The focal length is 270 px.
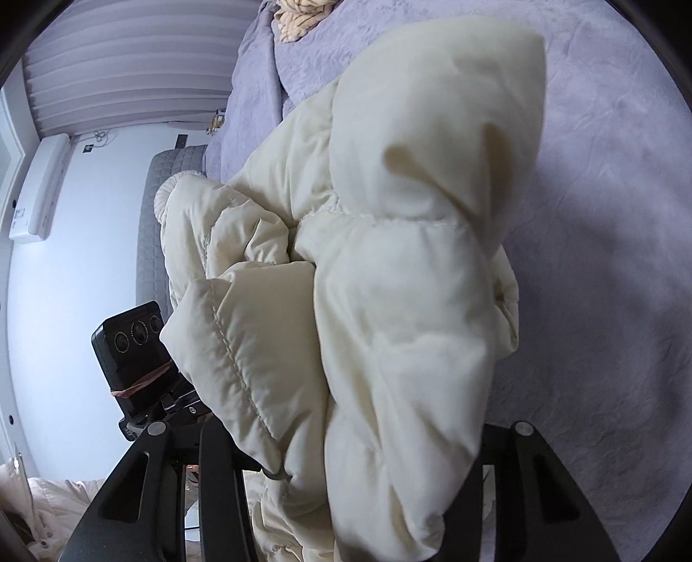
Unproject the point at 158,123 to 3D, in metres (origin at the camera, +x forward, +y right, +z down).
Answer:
(1.679, -1.666, -1.602)

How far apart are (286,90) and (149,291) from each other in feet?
4.792

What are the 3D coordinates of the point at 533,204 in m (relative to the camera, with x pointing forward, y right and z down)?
(0.106, 0.101, -0.047)

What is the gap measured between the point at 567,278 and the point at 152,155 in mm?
2602

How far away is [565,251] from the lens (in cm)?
9.4

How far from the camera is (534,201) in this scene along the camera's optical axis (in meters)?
0.105

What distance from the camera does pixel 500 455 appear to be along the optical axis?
69mm

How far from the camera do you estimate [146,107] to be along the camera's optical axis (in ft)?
4.559

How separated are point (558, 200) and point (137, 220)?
7.386 ft

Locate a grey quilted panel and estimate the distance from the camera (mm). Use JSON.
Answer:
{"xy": [150, 248], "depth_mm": 1381}

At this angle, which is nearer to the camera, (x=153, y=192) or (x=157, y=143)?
(x=153, y=192)

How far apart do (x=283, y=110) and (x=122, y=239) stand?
1.845m

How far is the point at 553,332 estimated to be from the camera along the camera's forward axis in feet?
0.343

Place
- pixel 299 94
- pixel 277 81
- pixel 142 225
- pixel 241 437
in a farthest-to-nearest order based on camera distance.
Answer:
pixel 142 225 > pixel 277 81 > pixel 299 94 > pixel 241 437

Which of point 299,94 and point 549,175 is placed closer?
point 549,175

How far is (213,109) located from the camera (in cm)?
175.5

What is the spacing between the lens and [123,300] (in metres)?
1.444

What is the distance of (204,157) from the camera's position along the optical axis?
4.759 feet
